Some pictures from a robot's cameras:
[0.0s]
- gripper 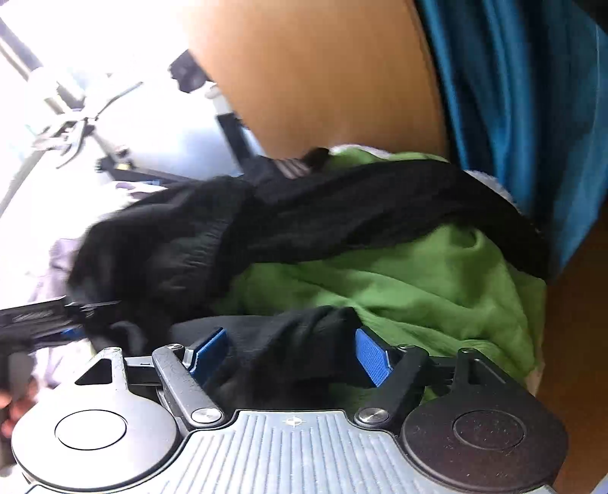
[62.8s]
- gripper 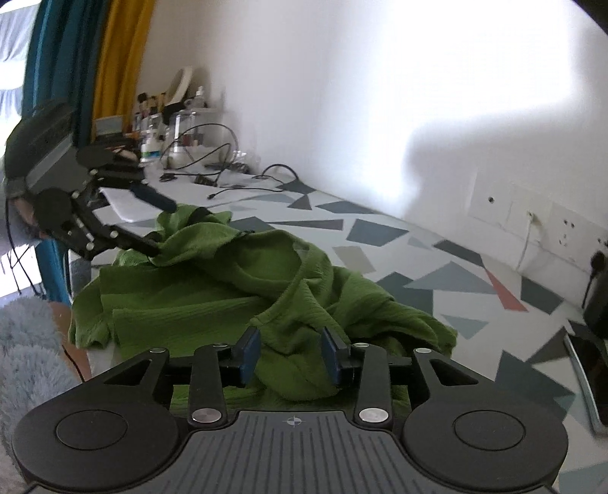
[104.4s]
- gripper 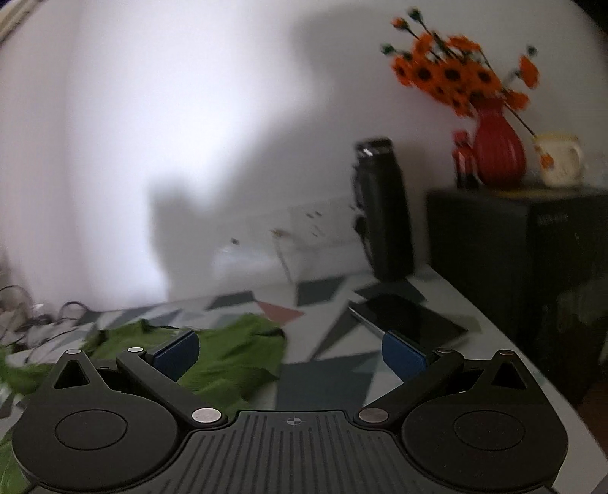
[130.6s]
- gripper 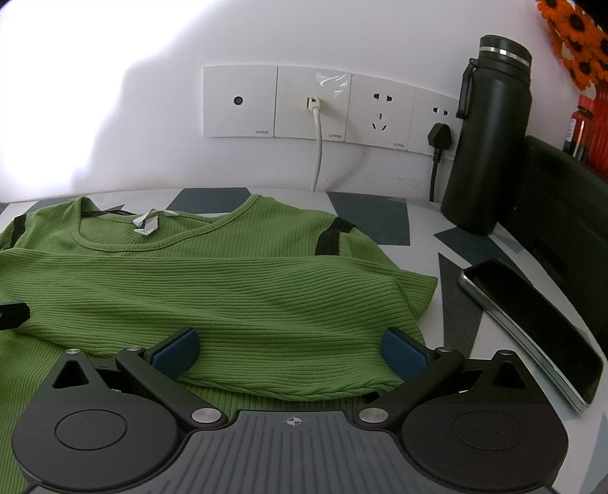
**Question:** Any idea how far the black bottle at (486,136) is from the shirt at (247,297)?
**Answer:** Somewhere around 30.3 cm.

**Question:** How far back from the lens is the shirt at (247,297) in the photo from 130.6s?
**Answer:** Estimated at 17.7 cm.

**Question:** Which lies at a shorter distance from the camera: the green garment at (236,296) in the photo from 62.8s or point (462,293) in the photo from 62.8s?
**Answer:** The green garment at (236,296) in the photo from 62.8s is nearer.

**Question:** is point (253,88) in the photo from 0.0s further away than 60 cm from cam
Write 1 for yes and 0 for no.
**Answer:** 0

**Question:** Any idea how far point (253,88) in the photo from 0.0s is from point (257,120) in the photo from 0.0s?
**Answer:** I get 5.5 cm.

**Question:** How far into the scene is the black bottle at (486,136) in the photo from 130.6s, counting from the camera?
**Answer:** It's 23.8 cm away.

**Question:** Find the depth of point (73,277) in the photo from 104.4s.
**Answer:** I'd say 68.4 cm.

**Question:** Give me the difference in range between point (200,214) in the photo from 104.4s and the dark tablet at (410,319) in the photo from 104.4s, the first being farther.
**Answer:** It's 27.1 cm deeper.

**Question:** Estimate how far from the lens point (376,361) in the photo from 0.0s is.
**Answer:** It's about 9.7 cm away.

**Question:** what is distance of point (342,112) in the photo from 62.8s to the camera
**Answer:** Point (342,112) in the photo from 62.8s sits about 62.8 cm away.

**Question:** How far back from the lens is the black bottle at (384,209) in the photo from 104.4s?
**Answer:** The black bottle at (384,209) in the photo from 104.4s sits about 46.3 cm away.

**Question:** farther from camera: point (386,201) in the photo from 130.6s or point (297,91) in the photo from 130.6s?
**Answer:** Point (386,201) in the photo from 130.6s is further.

